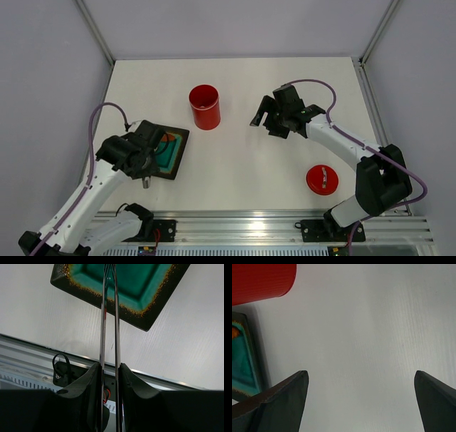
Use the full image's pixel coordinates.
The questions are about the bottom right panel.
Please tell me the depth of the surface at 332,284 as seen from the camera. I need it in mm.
271 mm

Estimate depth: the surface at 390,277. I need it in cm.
22.6 cm

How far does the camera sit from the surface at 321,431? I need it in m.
0.394 m

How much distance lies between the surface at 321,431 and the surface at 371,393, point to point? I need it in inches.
6.0 in

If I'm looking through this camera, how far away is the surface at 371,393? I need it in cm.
29.7 cm

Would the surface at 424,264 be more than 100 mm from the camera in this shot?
Yes

